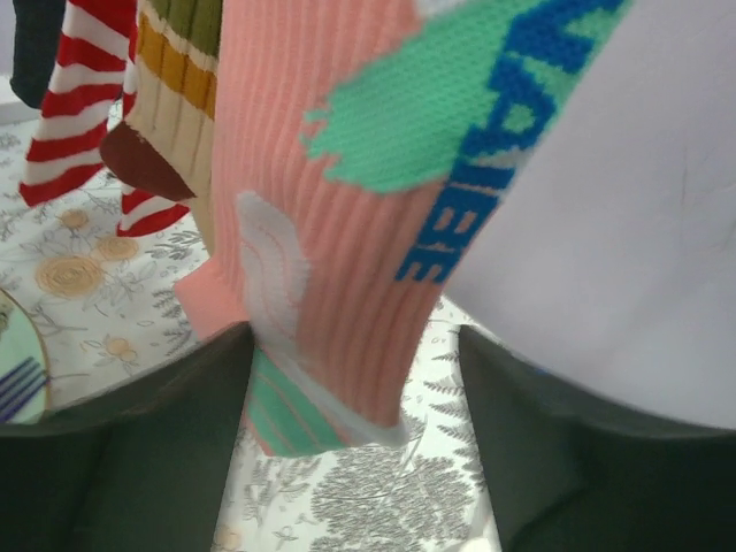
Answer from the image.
(1) In the actual world, the spot at (x=91, y=361) is how far from the spot at (x=595, y=166)?
Solution: 39.3 cm
(2) More than 20 cm between the camera and the spot at (x=373, y=454)? Reply YES or NO.
Solution: YES
(3) which is nearer, the spot at (x=340, y=455) or the spot at (x=539, y=238)
Solution: the spot at (x=340, y=455)
(4) If I'm looking through this camera, how far away is the spot at (x=110, y=527)?
Solution: 6.6 cm
